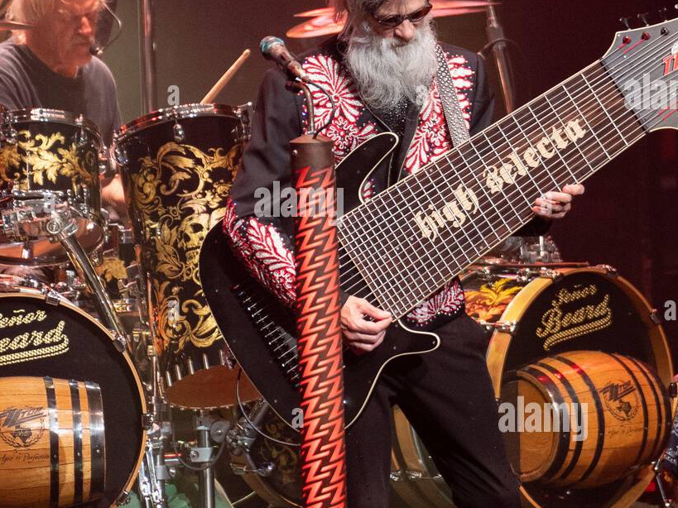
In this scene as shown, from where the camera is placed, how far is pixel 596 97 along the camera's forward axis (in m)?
3.58

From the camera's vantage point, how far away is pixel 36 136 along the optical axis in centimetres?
546

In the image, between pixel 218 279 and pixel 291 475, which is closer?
pixel 218 279

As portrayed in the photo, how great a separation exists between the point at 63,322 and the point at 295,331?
6.41 ft

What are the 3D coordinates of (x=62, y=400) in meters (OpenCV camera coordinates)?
(-1.09, 0.58, 4.94)

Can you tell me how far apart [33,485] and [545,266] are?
2.45m

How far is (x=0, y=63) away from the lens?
7.00 m

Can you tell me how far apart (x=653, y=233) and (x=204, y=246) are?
3.85 meters

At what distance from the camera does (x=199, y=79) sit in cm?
700

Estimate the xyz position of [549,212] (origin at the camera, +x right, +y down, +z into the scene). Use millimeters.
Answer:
(570, -114, 3443)

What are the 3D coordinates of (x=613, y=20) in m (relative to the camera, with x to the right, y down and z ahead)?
(1.49, -1.27, 6.89)

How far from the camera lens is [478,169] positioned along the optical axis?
347 centimetres

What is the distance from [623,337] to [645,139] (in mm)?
1358

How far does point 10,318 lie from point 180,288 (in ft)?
2.46

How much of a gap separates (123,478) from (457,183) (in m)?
2.39

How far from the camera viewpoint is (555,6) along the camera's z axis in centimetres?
692

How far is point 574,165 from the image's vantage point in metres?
3.55

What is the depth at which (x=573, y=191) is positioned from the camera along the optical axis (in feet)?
11.4

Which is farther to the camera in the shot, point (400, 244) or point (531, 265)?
point (531, 265)

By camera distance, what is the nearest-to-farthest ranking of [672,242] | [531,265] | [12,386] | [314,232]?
1. [314,232]
2. [12,386]
3. [531,265]
4. [672,242]

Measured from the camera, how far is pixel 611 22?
22.6ft

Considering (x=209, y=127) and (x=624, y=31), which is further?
(x=209, y=127)

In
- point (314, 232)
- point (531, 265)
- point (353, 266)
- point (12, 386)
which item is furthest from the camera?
point (531, 265)
